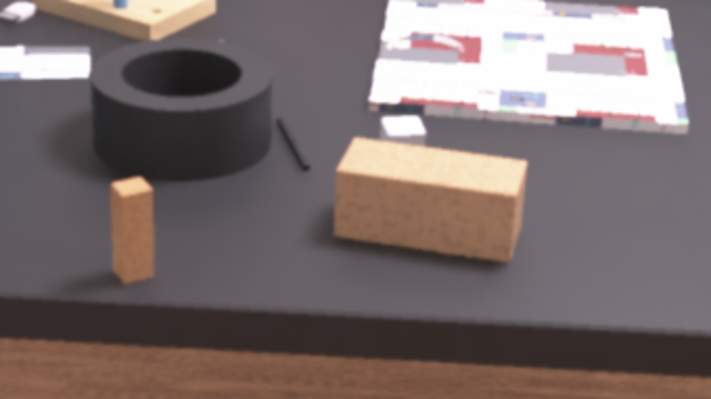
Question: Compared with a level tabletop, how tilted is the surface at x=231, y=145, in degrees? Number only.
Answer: 90

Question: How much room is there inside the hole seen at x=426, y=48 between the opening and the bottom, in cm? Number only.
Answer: 0.5

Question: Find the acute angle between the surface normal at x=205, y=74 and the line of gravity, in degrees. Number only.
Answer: 90

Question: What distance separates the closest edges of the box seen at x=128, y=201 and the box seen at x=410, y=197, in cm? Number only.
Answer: 11.2

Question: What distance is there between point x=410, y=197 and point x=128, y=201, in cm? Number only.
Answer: 16.2

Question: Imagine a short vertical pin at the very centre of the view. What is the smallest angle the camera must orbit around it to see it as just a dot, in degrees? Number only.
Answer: 62

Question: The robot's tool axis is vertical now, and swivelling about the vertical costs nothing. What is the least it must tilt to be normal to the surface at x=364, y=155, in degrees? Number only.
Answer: 0

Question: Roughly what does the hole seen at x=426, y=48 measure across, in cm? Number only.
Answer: 5.5

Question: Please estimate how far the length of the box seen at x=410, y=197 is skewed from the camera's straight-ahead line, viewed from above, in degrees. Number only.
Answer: 78

